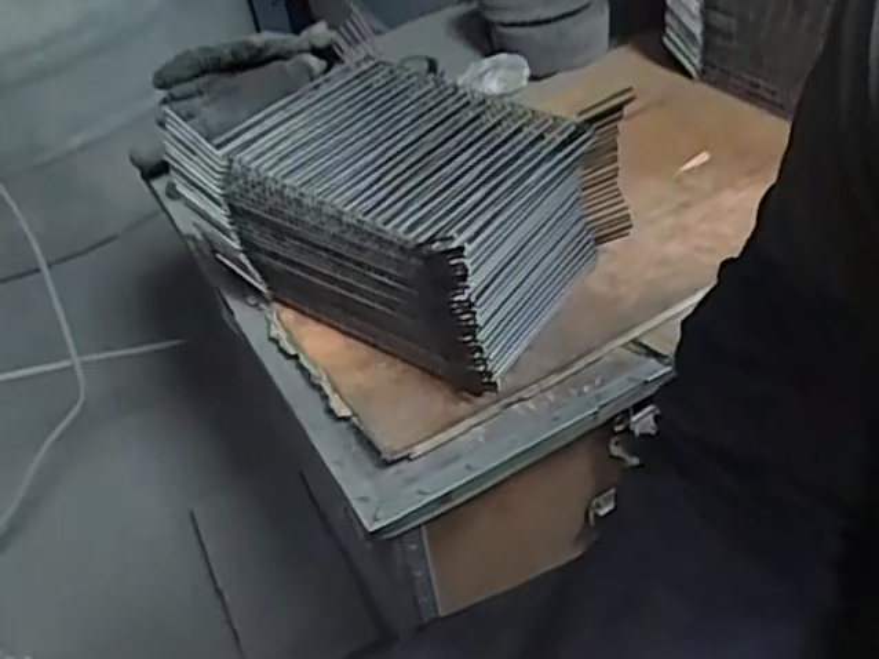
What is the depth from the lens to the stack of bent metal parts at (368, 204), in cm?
70.1
